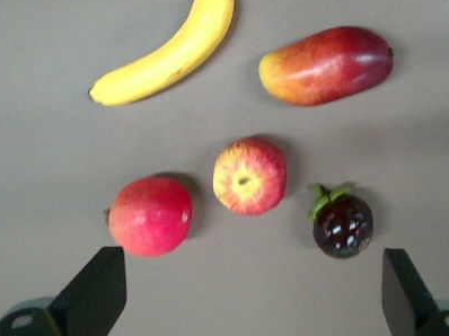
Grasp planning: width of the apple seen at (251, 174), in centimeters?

Probably around 6.5 centimeters.

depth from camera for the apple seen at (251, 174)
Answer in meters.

Depth: 0.393 meters.

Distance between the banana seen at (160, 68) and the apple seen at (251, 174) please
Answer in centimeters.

I'd say 13.3 centimeters.

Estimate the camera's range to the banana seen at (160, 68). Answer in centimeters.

41.7 centimeters or so.

